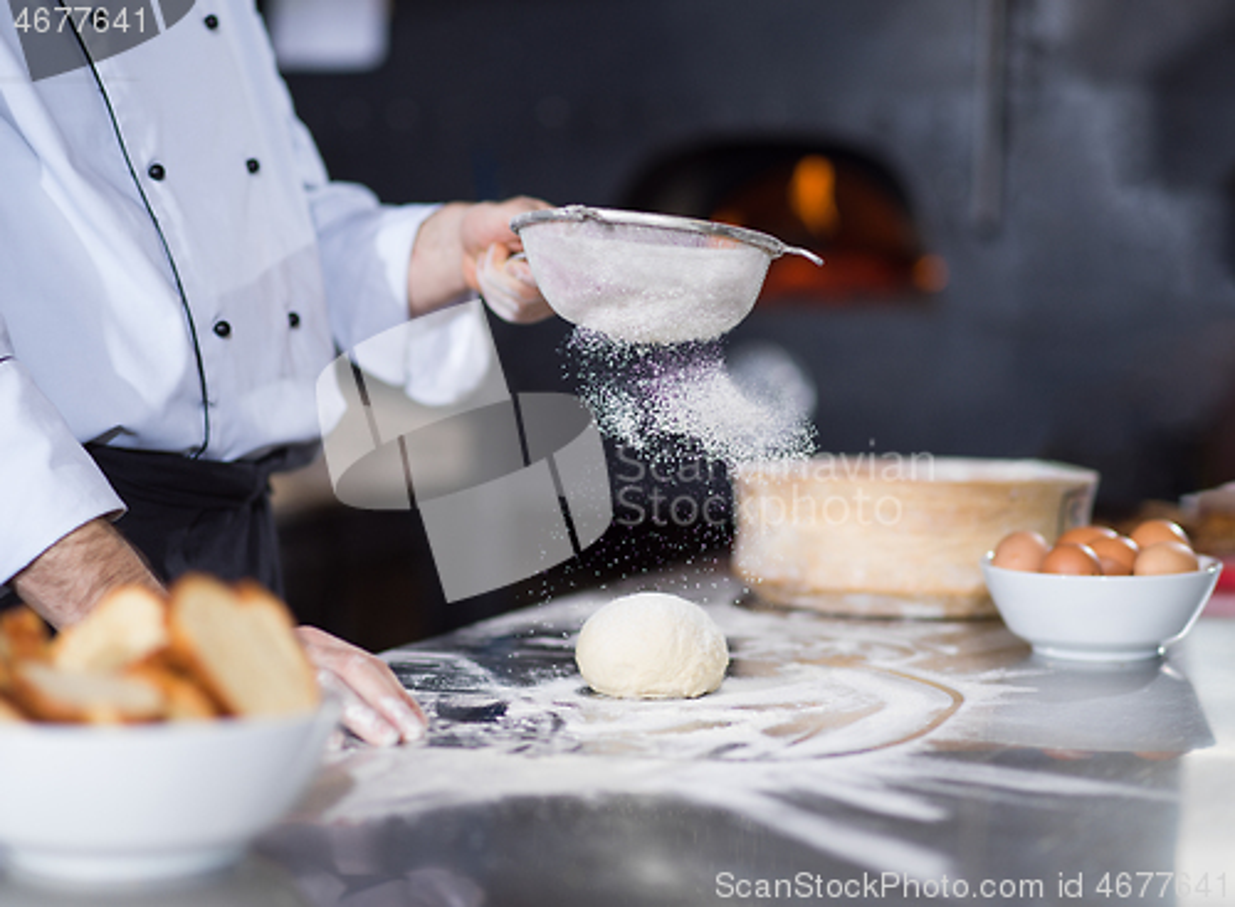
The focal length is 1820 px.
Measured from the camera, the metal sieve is 1.30 m away.
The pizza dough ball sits 1.24 m from the camera.
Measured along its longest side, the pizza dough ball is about 0.10 m.
